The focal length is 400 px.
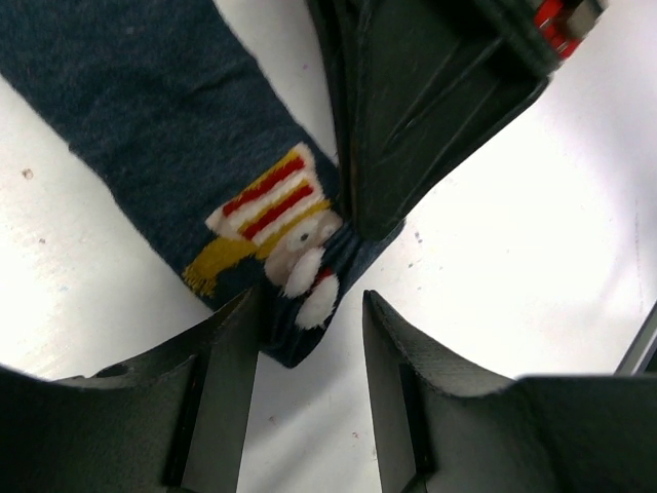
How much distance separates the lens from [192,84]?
15.6 centimetres

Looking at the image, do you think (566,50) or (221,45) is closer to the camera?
(566,50)

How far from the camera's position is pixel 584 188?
1.040 ft

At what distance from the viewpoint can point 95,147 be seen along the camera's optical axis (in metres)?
0.13

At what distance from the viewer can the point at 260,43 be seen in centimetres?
18.4

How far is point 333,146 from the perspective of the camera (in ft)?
0.65

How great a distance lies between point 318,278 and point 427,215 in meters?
0.10

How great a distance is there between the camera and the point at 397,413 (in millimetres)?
76

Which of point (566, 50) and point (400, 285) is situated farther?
point (400, 285)

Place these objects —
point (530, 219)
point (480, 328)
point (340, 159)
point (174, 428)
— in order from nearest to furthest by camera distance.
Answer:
point (174, 428)
point (340, 159)
point (480, 328)
point (530, 219)

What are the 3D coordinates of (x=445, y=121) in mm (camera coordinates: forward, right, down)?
(134, 40, -43)

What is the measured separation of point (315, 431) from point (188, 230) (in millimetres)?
103

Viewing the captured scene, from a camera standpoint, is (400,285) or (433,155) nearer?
(433,155)

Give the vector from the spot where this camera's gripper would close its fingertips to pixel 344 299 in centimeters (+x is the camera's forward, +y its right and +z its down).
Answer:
(4.2, 1.4, 0.6)

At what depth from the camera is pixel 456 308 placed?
9.01 inches

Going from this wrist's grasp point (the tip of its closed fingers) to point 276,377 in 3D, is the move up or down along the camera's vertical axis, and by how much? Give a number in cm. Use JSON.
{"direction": "down", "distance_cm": 3.7}

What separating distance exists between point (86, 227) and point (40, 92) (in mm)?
45

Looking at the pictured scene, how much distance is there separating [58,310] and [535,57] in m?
0.17

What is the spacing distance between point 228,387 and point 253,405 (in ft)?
0.23

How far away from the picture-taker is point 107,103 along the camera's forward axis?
13.6 cm

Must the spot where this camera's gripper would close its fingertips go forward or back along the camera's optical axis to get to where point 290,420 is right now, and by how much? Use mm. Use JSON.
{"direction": "forward", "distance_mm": 22}

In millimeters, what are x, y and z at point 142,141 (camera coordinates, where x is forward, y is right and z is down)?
(141, -65, -38)

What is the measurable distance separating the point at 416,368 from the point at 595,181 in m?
0.33

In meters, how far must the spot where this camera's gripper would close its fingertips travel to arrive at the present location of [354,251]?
0.03

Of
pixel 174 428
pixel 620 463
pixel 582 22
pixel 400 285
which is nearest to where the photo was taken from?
pixel 620 463

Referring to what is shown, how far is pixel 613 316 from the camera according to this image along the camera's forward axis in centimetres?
31.7

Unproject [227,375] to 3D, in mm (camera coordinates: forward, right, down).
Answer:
(100, -25, 32)
